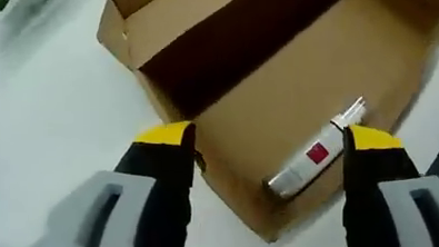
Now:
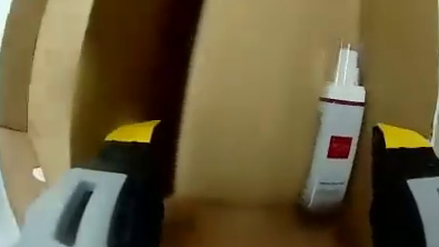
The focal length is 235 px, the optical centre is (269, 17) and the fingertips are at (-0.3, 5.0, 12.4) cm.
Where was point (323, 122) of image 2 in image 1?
[319, 135]
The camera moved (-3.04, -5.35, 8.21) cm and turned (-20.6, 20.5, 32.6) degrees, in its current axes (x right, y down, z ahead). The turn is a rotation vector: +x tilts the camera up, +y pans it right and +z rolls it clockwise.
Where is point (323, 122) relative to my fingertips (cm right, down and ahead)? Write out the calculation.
Match in image 1: (319, 135)
Lens distortion: large, but it mostly cancels out here
Corrected for the turn = (319, 135) rotated by (20.6, -20.5, -32.6) degrees = (264, 26)
Shift in y = 26 - 122 = -96 px
Pixels from centre = 26 - 17 = 9 px
Depth = (focal length * move down - pixels from centre * move ahead) / shift = (235 * (-5.35) - 9 * 8.21) / (-96) = (-1257.25 - 73.89) / (-96) = -1331.14 / (-96) = 13.9 cm
Right of the camera ~ 3.5 cm
Down from the camera ~ 6.9 cm
From the fingertips = (right, down, depth) - fingertips = (3.5, 6.9, 13.9) - (-0.3, 5.0, 12.4) = (3.8, 1.9, 1.5) cm
If I closed now, would that point be between the fingertips? no
